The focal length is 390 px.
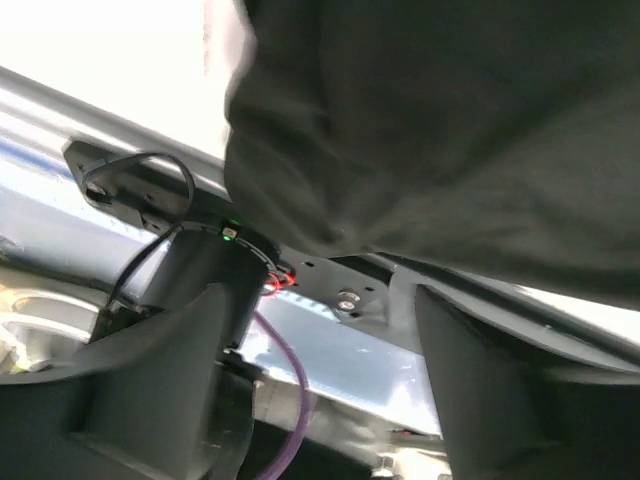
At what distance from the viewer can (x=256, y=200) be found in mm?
194

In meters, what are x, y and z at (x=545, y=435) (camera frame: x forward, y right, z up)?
(0.064, 0.037, -0.031)

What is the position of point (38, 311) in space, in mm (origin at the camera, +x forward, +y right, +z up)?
(477, -349, -80)

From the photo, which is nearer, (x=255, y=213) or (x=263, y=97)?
(x=263, y=97)

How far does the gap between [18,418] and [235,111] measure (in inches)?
5.13

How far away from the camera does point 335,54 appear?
11.8cm

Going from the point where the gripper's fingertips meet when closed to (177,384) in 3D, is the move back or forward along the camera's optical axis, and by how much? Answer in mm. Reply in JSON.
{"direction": "back", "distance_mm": 45}

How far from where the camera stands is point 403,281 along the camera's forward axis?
0.24m

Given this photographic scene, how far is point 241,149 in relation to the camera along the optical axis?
0.17m

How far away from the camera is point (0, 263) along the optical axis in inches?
18.56

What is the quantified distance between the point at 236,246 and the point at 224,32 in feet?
0.37

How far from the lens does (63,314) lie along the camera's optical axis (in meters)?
0.48

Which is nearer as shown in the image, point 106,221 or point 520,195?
point 520,195

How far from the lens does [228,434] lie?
17.2 centimetres

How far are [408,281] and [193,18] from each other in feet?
0.57

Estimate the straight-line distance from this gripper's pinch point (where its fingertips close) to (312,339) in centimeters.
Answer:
28.5

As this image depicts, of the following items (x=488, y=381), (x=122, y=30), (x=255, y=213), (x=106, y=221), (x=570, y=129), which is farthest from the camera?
(x=106, y=221)

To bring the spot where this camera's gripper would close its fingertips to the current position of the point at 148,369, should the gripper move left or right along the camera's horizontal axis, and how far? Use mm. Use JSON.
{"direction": "left", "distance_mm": 37}

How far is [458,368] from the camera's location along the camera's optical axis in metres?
0.11

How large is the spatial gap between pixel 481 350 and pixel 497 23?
0.262 ft

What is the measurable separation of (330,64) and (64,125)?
16.4cm

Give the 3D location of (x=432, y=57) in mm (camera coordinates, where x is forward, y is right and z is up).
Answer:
(109, 31, 53)

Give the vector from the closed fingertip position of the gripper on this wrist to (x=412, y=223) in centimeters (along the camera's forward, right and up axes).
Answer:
(3.2, 4.3, 2.8)

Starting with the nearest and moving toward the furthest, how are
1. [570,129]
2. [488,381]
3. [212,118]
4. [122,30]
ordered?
[488,381], [570,129], [122,30], [212,118]

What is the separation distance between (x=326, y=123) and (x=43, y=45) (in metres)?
0.13

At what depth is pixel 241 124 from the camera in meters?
0.16

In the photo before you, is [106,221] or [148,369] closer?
[148,369]
